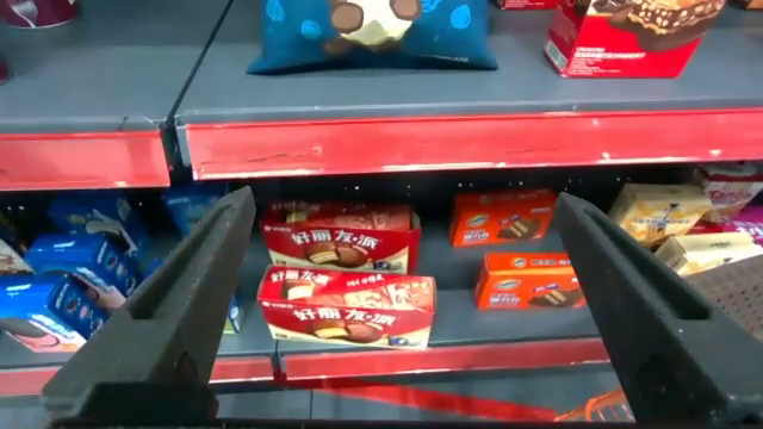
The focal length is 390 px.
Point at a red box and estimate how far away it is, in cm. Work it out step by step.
Pixel: (340, 308)
Edges: (259, 300), (433, 313)
Apparent size = sqrt((433 - 259)^2 + (313 - 300)^2) = 174 px
Real size: about 23.4 cm
Depth = focal length * real size / apparent size = 390 * 23.4 / 174 = 52.4 cm
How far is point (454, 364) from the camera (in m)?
0.62
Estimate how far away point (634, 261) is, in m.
0.09
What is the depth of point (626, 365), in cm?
8.8
